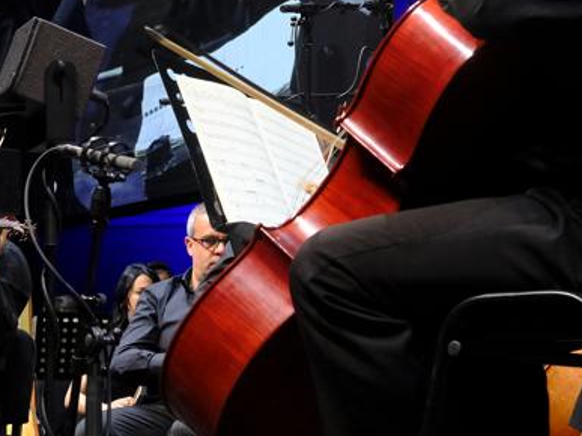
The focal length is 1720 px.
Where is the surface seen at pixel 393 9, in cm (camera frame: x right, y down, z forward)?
(41, -83, 686)

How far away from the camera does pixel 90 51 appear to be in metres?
4.33

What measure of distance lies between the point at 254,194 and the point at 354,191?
2.69 feet

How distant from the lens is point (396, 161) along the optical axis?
95.7 inches

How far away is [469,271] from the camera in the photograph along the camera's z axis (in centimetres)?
223

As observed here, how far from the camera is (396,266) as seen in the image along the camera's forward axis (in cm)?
225

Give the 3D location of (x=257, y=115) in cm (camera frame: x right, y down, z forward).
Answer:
(-7, -21, 352)

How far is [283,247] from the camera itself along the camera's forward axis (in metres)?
2.59

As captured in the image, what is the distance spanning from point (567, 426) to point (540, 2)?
69.2 inches

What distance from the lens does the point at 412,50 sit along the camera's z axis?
239 cm

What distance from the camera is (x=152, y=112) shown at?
9.02 m

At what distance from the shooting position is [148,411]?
21.1 feet

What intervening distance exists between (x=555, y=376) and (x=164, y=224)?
18.4 ft

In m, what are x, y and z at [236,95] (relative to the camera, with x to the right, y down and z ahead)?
(-0.11, -0.25, 3.52)

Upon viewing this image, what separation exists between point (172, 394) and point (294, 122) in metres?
1.10

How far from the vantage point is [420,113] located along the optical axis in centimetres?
239

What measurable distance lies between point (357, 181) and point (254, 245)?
0.20 m
